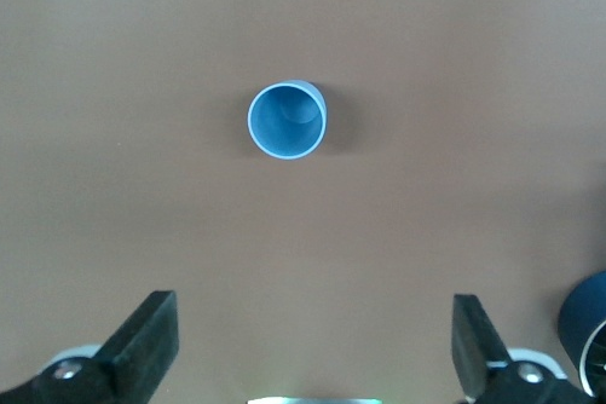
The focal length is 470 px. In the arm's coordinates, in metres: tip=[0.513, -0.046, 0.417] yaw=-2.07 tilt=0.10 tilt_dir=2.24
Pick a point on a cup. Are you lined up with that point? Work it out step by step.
Cup: at (287, 114)
Spot straight below the gripper: (351, 111)
Gap right in the image: about -0.079 m
Gap up in the image: about -0.002 m
Image right, in the arm's axes = (cos(yaw), sin(yaw)) = (cos(-2.07), sin(-2.07)) = (-0.479, -0.878)
Image up, in the arm's axes = (-sin(yaw), cos(yaw)) = (0.878, -0.479)
Move = gap right * image right + gap up * image up = -0.079 * (-0.479, -0.878) + (-0.002) * (0.878, -0.479) = (0.036, 0.070) m
Target = tip + move = (0.513, -0.046) + (0.036, 0.070) = (0.549, 0.024) m
Length of the move = sqrt(0.036^2 + 0.070^2) = 0.079 m
Lined up (within 0.02 m)? 0.079 >= 0.02, so no
